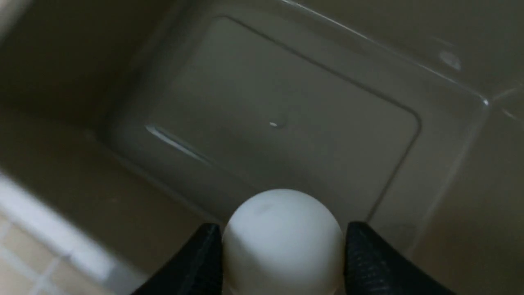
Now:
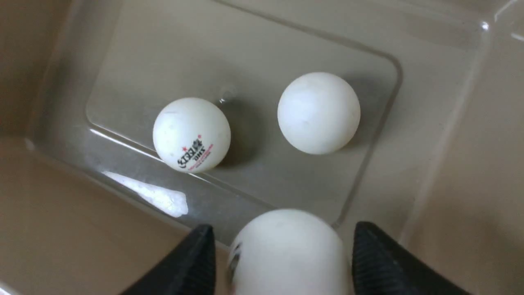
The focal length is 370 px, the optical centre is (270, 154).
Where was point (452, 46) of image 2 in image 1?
[461, 113]
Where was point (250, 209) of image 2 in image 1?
hidden
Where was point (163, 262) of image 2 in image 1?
on the gripper
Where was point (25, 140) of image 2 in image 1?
[86, 129]
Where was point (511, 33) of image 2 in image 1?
[505, 111]
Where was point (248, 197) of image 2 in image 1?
hidden
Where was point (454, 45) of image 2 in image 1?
[462, 112]
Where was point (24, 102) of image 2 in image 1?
[92, 96]
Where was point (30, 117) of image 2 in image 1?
[92, 110]
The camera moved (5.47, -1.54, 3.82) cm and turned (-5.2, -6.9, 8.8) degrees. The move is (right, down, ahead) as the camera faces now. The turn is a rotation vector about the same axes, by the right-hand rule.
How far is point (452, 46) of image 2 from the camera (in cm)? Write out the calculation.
Same point in image 1: (461, 113)
Lens distortion: small
With the camera's turn undone = (461, 113) rotated by (5.2, 6.9, -8.8) degrees = (513, 39)
Shift in x = 513 − 452 = 61 px
Pixels from centre = 513 − 270 = 243 px
Depth = (focal length × move right − pixels from centre × move ahead) / shift = (370 × 5.47 − 243 × 3.82) / 61 = (2023.9 − 928.26) / 61 = 1095.64 / 61 = 18.0 cm
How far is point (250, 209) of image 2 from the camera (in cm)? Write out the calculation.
Same point in image 1: hidden, so can't triangulate
Estimated depth ≈ 20.4 cm
